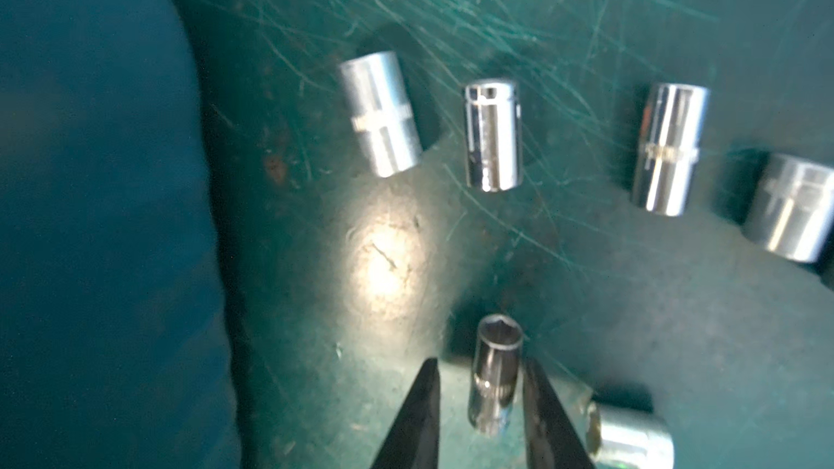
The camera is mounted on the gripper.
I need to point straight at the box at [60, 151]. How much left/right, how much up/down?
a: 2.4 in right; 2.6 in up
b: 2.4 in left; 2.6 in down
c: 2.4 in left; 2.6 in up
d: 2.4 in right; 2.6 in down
c
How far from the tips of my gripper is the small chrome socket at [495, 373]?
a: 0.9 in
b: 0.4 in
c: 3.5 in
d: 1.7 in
b
